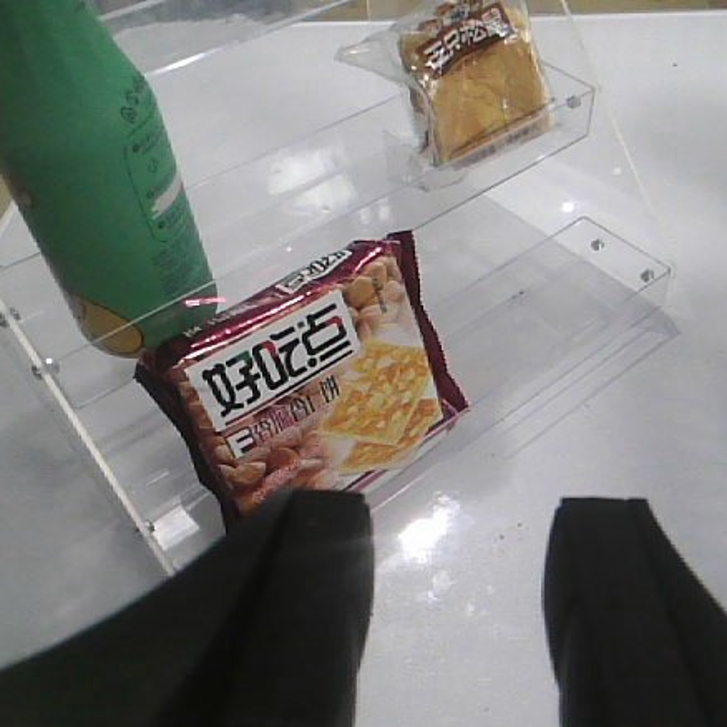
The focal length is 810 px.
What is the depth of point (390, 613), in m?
0.40
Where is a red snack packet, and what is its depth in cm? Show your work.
Position in the image: (319, 385)
Edge pixels: (189, 448), (431, 327)
Apparent size = √((431 - 189)² + (448 - 327)²) = 271 px
Physical size ≈ 13.7 cm
Distance from the camera = focal length · physical size / apparent size = 810 · 13.7 / 271 = 40.9 cm
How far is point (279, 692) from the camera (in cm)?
7.6
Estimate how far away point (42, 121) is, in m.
0.30
